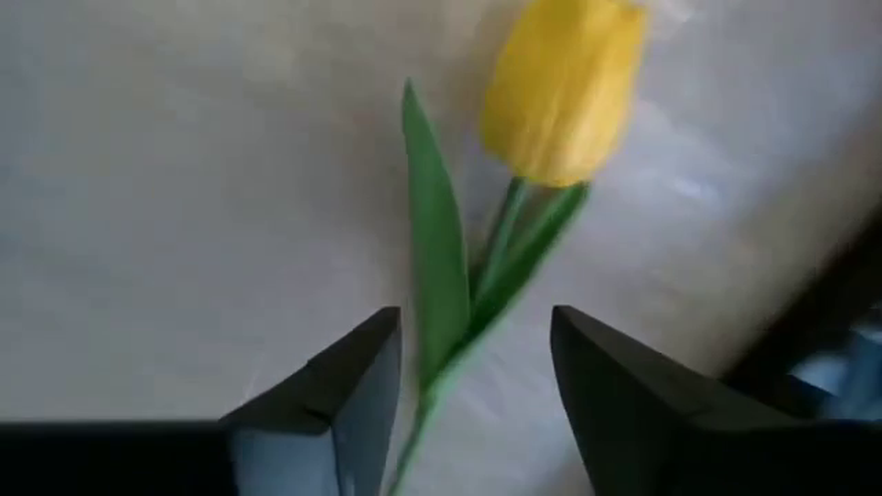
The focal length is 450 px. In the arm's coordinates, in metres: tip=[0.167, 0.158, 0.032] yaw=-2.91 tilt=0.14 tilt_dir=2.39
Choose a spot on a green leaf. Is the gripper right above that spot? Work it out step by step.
Green leaf: pixel (436, 229)
Going straight down, the gripper lands at: (460, 243)
Error right in the picture ≈ -0.007 m
Error up in the picture ≈ 0.005 m
Picture right, in the arm's axes = (cos(yaw), sin(yaw)) = (cos(-2.91), sin(-2.91)) = (-0.973, -0.230)
Picture up, in the arm's axes = (-sin(yaw), cos(yaw)) = (0.230, -0.973)
Move = error right × picture right + error up × picture up = -0.007 × (-0.973, -0.230) + 0.005 × (0.230, -0.973) = (0.008, -0.003) m
Goal = tip + move = (0.167, 0.158) + (0.008, -0.003) = (0.175, 0.155) m
Distance to move = √(0.008² + (-0.003)²) = 0.009 m
Lined up (within 0.02 m)? 0.009 < 0.02, so yes
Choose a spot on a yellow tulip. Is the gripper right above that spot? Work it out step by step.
Yellow tulip: pixel (558, 94)
Going straight down, the gripper lands at: (460, 243)
Error right in the picture ≈ 0.019 m
Error up in the picture ≈ 0.051 m
Picture right, in the arm's axes = (cos(yaw), sin(yaw)) = (cos(-2.91), sin(-2.91)) = (-0.973, -0.230)
Picture up, in the arm's axes = (-sin(yaw), cos(yaw)) = (0.230, -0.973)
Move = error right × picture right + error up × picture up = 0.019 × (-0.973, -0.230) + 0.051 × (0.230, -0.973) = (-0.007, -0.054) m
Goal = tip + move = (0.167, 0.158) + (-0.007, -0.054) = (0.160, 0.104) m
Distance to move = √((-0.007)² + (-0.054)²) = 0.054 m
Lined up (within 0.02 m)? 0.054 ≥ 0.02, so no
